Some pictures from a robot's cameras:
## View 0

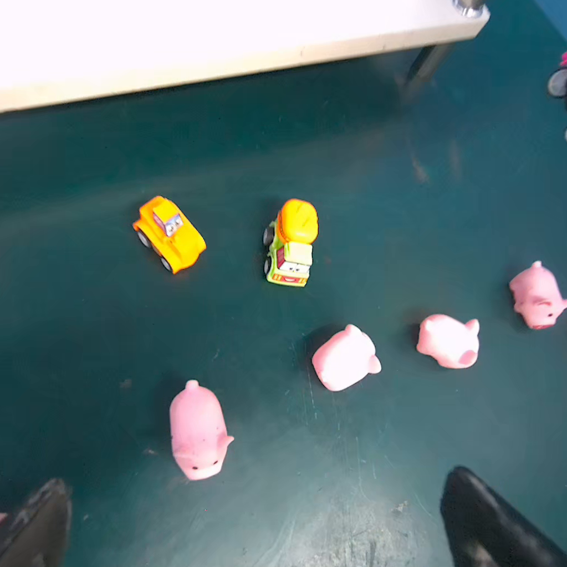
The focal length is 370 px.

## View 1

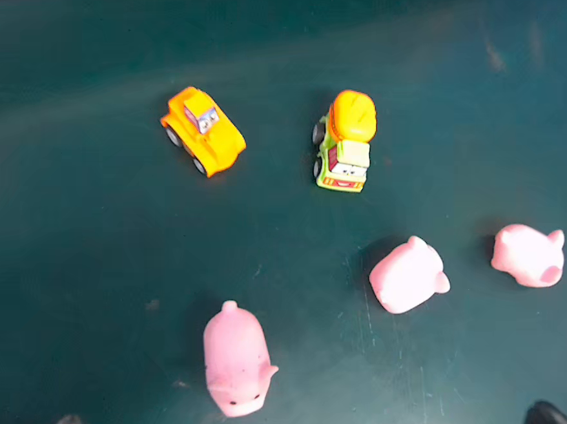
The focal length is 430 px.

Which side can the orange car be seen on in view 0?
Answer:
left
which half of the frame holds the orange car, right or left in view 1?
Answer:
left
